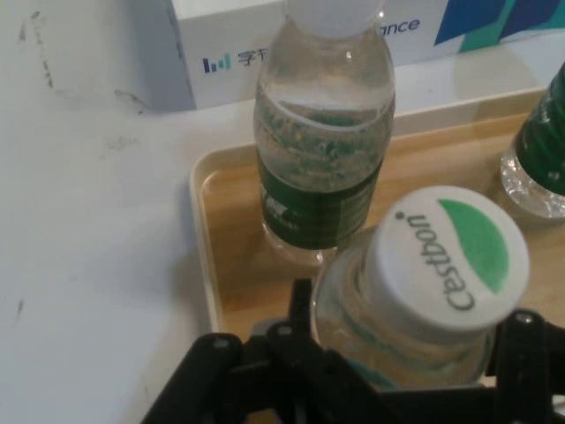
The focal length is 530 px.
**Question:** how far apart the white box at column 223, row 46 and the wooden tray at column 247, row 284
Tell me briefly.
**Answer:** Straight line: 148 mm.

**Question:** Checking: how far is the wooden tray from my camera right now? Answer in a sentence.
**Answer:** It's about 308 mm away.

